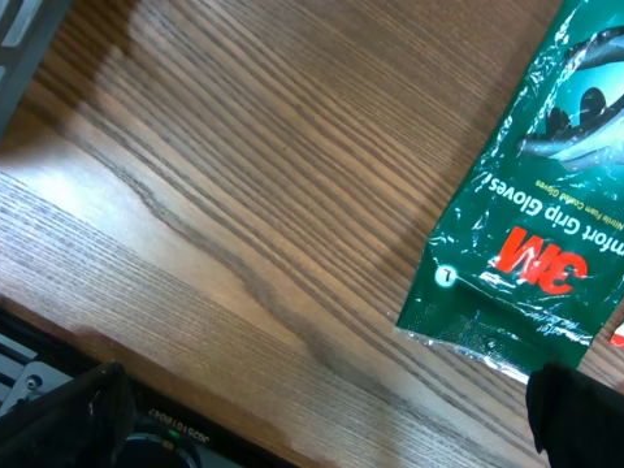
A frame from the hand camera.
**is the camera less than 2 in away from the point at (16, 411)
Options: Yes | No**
No

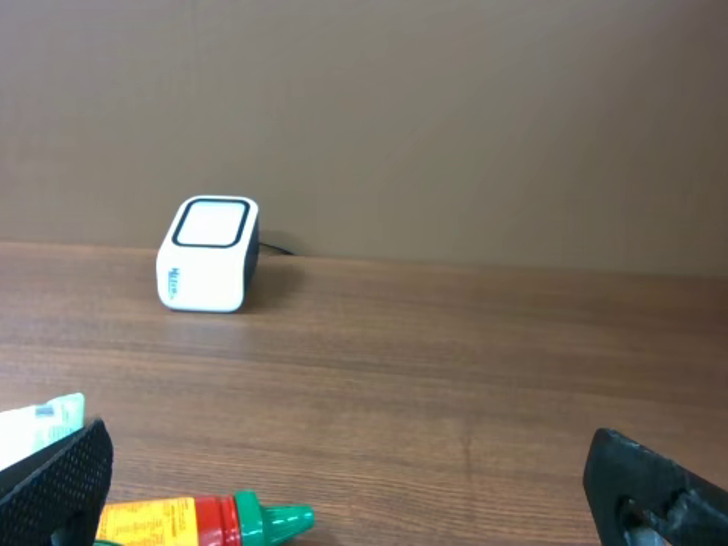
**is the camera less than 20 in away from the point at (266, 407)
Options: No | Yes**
Yes

